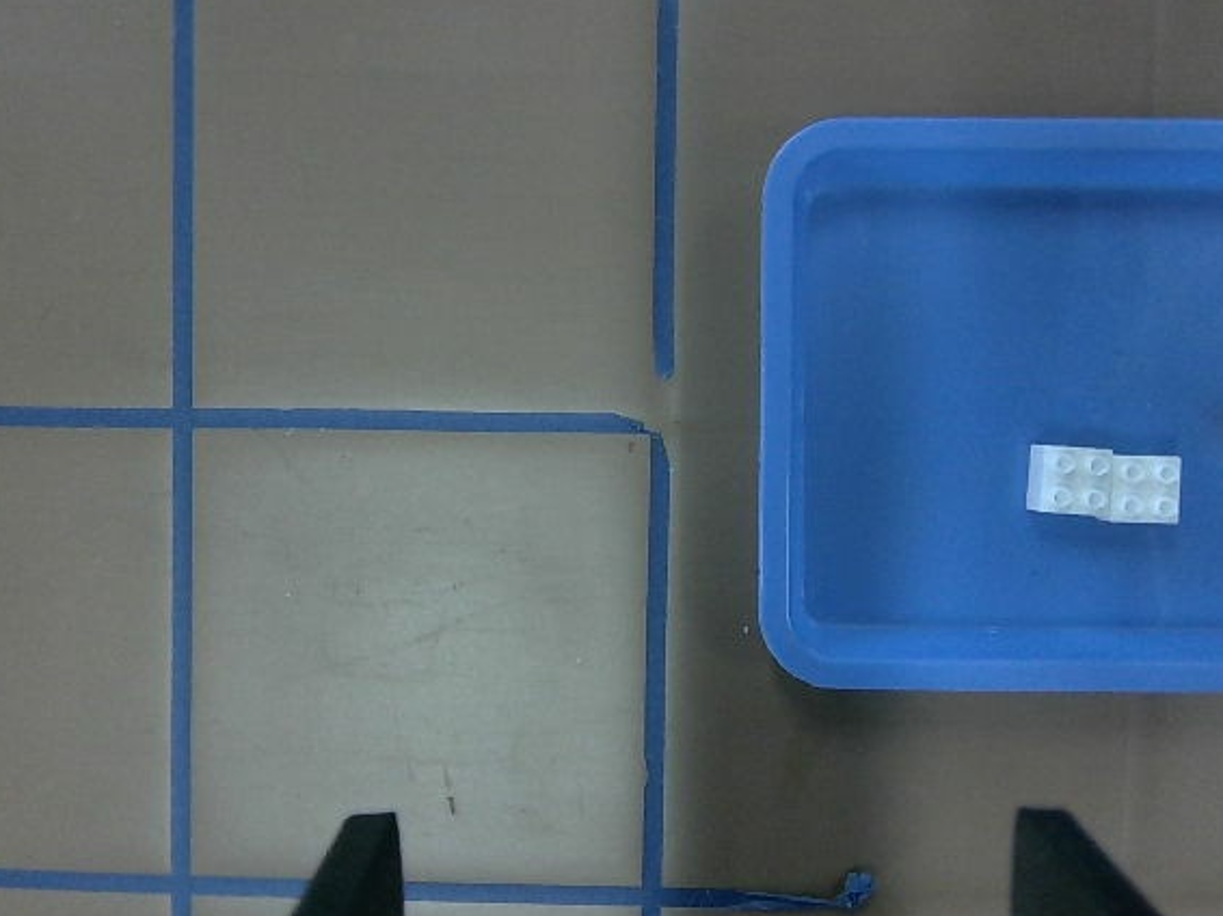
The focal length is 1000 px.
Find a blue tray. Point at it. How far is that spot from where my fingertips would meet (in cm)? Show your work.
Where the fingertips would meet: at (712, 821), depth: about 16.0 cm
Blue tray: at (990, 286), depth: about 49.6 cm
Ahead = object depth - fingertip depth = 49.6 - 16.0 = 33.6 cm
Right of the fingertips: about 16.4 cm
Down from the fingertips: about -14.5 cm
Distance = sqrt(ahead^2 + right^2 + down^2) = sqrt(33.6^2 + 16.4^2 + (-14.5)^2) = 40.1 cm
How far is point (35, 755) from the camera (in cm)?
51.9
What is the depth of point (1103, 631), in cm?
50.1
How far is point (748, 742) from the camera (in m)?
0.510
